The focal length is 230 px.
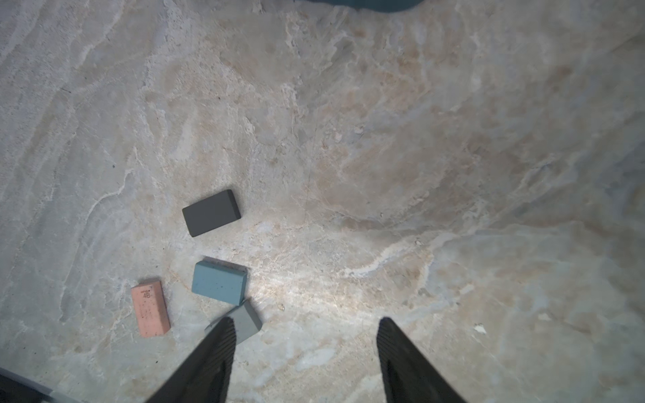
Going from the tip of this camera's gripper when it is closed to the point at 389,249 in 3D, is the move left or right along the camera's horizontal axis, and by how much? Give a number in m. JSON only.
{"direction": "right", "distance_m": 0.063}

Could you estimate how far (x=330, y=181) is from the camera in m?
0.18

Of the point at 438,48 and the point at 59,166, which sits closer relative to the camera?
the point at 438,48

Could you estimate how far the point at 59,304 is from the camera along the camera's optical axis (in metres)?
0.23

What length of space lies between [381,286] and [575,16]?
21.7 cm

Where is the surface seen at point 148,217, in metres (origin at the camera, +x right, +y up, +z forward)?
(-0.145, -0.014, 0.207)

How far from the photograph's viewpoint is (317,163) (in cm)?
18.2

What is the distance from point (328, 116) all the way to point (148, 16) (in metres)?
0.18

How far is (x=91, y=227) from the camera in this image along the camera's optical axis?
0.22 m

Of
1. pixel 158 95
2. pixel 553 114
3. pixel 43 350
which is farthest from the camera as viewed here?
pixel 43 350

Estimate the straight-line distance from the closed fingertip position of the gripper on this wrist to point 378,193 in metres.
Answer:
0.11

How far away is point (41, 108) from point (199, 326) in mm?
248

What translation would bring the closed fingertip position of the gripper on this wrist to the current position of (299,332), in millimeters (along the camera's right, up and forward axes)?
(-8, -53, 97)

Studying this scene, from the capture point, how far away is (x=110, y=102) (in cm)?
20.7

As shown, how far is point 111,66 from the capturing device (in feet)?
0.67

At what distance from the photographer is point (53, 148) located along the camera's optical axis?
219mm

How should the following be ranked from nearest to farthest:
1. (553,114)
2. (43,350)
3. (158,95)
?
(553,114)
(158,95)
(43,350)

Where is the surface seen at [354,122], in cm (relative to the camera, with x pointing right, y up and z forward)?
(3.6, 5.7, 17.6)

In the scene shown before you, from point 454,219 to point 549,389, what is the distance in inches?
5.26

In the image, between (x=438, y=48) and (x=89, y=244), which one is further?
(x=89, y=244)

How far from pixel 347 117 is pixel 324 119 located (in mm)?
18

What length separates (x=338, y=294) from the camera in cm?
18.5

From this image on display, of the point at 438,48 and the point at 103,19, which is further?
the point at 103,19

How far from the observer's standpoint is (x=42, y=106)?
0.22m

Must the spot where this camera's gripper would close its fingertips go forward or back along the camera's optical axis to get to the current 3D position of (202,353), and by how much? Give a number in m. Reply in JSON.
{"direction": "back", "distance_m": 0.022}

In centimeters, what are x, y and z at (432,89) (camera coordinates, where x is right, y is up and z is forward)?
(9.1, 7.7, 16.6)

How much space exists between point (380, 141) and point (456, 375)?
0.18 metres
